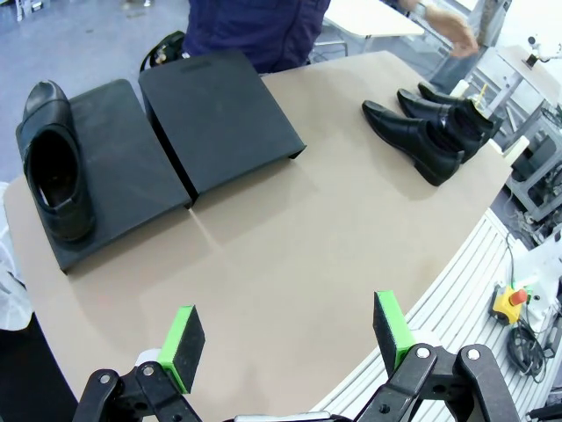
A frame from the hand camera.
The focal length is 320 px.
Is pixel (429, 106) in excess of 300 millimeters from the lens? Yes
Is pixel (302, 130) in excess of 1000 millimeters from the lens? No
Is pixel (236, 287) in excess of 220 millimeters from the lens? Yes
Is pixel (278, 265) in excess of 800 millimeters from the lens? No
Is pixel (80, 286) in excess of 780 millimeters from the lens? No
Is pixel (153, 18) in excess of 5000 millimeters from the lens? No
